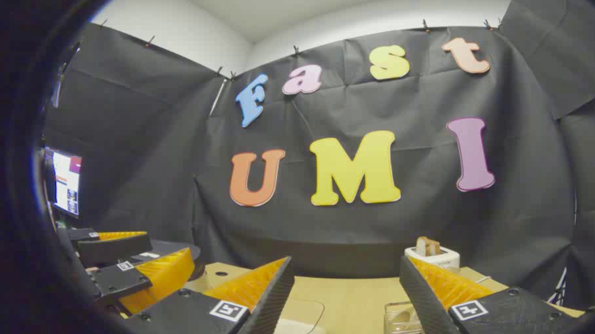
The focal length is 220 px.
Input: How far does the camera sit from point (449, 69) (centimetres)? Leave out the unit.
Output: 71
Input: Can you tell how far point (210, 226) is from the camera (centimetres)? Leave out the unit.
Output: 113
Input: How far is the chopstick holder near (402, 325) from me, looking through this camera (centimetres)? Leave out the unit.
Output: 24
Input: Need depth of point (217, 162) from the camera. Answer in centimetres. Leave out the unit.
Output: 123
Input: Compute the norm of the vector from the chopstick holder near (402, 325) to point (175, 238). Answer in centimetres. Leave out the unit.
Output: 126
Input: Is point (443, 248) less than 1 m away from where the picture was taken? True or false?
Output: True.
